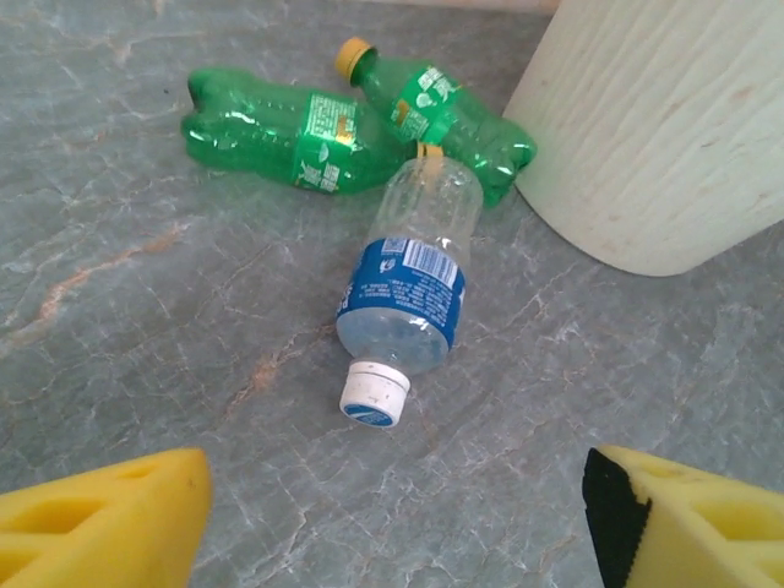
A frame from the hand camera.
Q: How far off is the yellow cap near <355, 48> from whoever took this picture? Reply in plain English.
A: Measured from the camera, the yellow cap near <355, 48> is 352mm away.
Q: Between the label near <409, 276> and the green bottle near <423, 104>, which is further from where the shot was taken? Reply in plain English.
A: Seen from the camera, of the green bottle near <423, 104> and the label near <409, 276> the further one is the green bottle.
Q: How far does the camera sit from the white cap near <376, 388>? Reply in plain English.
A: In camera coordinates, the white cap near <376, 388> has a depth of 224mm.
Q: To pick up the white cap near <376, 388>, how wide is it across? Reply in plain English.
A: A gripper closing on the white cap near <376, 388> needs an opening of about 29mm.
